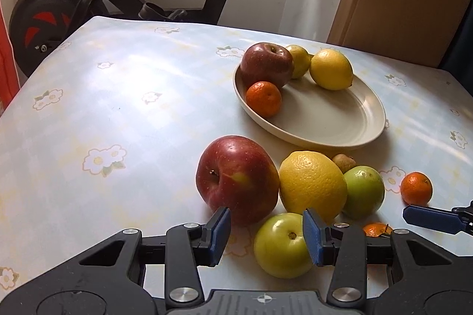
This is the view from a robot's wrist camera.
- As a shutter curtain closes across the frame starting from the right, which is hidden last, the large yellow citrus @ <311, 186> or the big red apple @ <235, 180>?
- The big red apple
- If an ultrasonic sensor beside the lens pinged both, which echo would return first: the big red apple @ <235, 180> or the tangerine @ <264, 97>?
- The big red apple
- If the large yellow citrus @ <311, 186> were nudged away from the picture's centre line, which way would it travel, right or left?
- Right
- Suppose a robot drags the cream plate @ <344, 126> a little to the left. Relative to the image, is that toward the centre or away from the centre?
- Toward the centre
